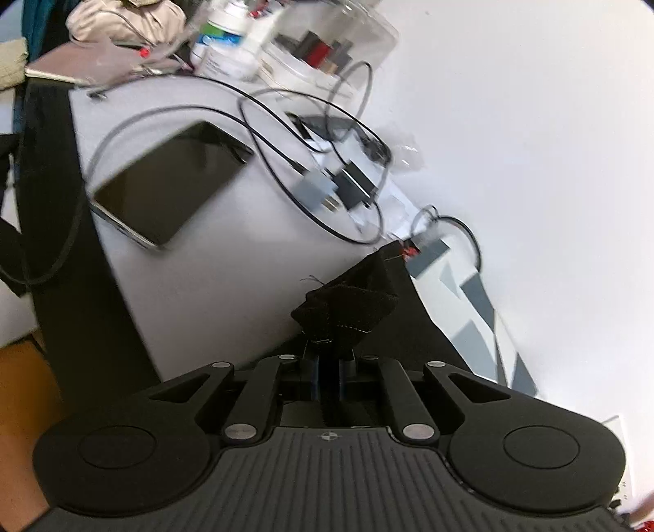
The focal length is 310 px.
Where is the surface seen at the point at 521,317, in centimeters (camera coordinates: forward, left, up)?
(48.4, -36.3, -9.8)

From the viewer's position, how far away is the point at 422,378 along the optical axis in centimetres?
9.0

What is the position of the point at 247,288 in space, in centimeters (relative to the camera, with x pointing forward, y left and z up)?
(24.3, 6.7, -1.8)

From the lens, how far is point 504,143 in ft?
1.384

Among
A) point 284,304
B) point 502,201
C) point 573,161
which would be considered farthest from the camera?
point 502,201

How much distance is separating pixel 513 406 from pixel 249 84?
0.543m

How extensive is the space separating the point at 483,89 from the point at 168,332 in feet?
1.821

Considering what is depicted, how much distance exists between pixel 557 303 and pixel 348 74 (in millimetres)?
565

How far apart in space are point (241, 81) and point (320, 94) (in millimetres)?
140

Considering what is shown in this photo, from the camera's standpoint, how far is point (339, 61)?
435 mm

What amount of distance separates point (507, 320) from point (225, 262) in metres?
0.512

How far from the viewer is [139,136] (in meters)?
0.273

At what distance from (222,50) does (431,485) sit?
22.73 inches

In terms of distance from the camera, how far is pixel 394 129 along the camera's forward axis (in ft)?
1.725

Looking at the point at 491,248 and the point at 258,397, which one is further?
the point at 491,248

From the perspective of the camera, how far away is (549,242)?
0.424m

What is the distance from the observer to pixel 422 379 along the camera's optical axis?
8.9 centimetres

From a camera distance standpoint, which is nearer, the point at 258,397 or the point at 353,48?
the point at 258,397

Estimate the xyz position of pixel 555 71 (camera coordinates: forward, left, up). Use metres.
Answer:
(0.313, -0.373, 0.322)

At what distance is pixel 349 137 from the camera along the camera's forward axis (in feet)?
1.645

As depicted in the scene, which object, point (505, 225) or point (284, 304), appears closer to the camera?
point (284, 304)

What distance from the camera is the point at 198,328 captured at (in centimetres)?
20.2

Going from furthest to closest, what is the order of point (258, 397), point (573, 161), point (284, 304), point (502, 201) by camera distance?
point (502, 201) → point (573, 161) → point (284, 304) → point (258, 397)
